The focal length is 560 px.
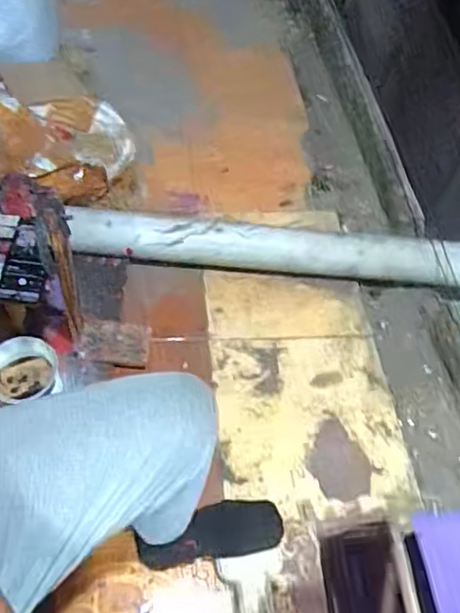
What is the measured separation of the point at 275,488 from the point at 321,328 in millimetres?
391

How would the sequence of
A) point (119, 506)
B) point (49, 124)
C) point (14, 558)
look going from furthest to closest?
point (49, 124) > point (119, 506) > point (14, 558)

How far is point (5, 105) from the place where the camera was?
4.360 ft

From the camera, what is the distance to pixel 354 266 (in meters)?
1.425

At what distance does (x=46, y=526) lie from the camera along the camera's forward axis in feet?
1.859

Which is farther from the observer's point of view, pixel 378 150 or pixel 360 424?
pixel 378 150

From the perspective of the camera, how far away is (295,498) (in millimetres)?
1179

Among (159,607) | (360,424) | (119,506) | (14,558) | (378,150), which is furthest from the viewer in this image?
(378,150)

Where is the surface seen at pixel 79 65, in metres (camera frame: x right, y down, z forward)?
(-0.467, -0.748, 1.643)

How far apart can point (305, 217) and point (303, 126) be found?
0.325m

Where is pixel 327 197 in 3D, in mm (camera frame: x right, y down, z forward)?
(290, -326, 1669)

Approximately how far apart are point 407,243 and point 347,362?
1.072 feet

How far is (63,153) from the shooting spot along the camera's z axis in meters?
1.317

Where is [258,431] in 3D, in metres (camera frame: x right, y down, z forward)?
(0.059, 0.265, 1.245)

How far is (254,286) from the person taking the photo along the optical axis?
1.421 metres

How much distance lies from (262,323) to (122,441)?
793 millimetres

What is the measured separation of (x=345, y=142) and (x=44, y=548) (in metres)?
1.540

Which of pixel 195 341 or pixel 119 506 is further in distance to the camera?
pixel 195 341

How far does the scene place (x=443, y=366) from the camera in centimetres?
137.3

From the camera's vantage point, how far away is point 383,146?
165.2 cm

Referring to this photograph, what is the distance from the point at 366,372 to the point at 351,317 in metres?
0.146

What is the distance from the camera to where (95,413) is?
61.3 cm
